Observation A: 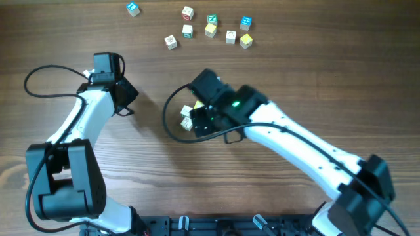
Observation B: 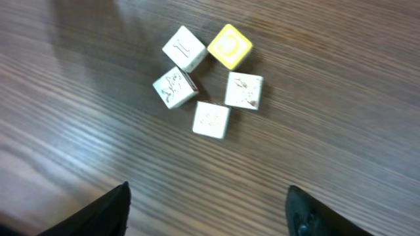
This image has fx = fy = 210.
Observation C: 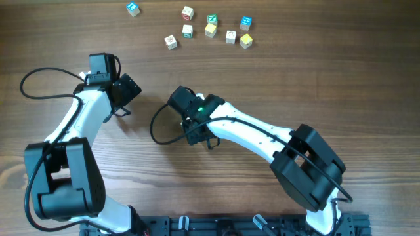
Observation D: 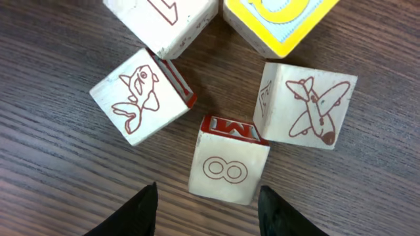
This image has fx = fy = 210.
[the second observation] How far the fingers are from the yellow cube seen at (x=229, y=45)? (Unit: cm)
About 13.8 centimeters from the yellow cube seen at (x=229, y=45).

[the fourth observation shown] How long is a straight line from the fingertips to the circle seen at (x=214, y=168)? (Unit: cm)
The gap is 1.5 centimeters.

